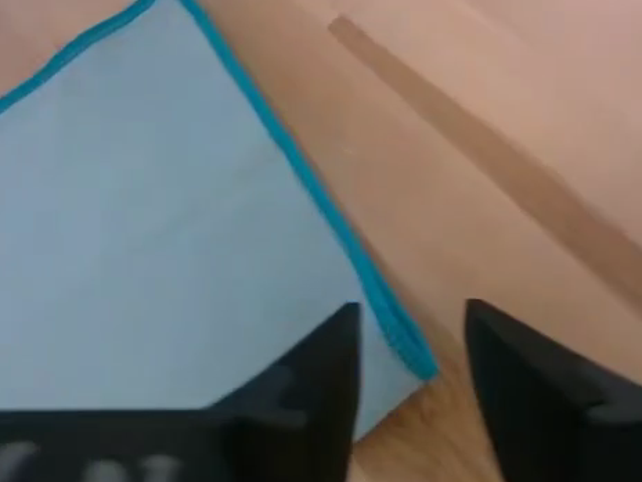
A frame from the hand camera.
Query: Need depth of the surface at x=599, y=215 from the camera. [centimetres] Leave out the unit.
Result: 13
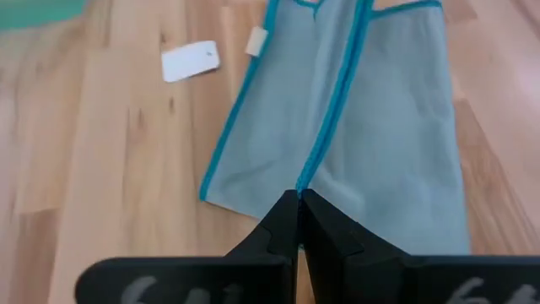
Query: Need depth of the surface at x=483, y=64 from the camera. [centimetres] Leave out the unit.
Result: 22
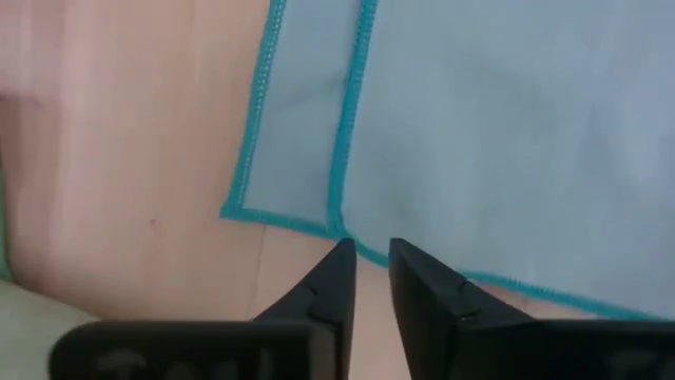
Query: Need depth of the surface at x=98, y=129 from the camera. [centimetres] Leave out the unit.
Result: 14
